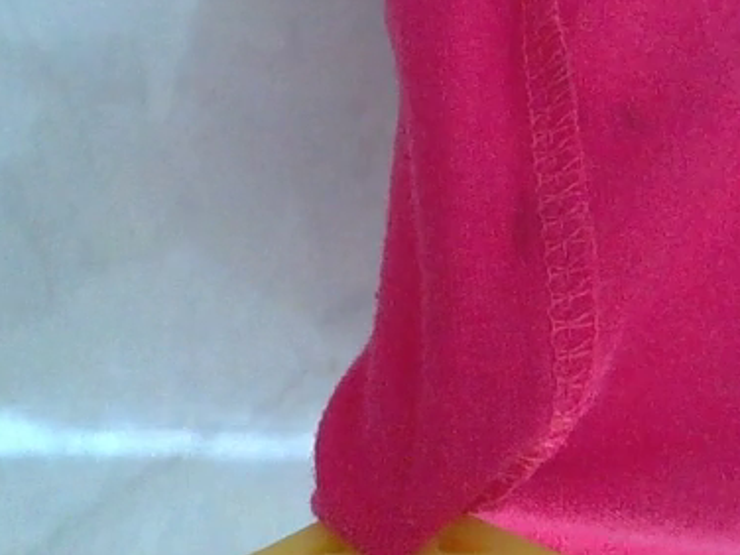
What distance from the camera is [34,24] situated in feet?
0.691

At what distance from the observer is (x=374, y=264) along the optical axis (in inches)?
10.24

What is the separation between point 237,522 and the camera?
26.5cm

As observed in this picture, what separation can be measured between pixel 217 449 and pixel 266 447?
0.016 metres

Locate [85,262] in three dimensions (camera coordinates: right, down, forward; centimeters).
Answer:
(-8.4, -0.4, 23.0)

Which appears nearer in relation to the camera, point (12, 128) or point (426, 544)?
point (426, 544)

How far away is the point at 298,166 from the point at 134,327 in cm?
7.1

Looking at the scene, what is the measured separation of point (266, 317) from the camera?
25.2 centimetres

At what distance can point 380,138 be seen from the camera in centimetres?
25.1

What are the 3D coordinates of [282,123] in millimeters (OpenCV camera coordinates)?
(-27, -48, 239)

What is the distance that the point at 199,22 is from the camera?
224 millimetres

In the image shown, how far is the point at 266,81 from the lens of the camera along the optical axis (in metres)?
0.235

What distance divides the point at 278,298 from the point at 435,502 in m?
0.171

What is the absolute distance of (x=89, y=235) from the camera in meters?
0.228

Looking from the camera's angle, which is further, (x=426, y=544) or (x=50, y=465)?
(x=50, y=465)

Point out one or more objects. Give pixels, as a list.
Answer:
- t-shirt (601, 174)

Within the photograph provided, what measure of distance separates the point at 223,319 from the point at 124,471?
57 millimetres
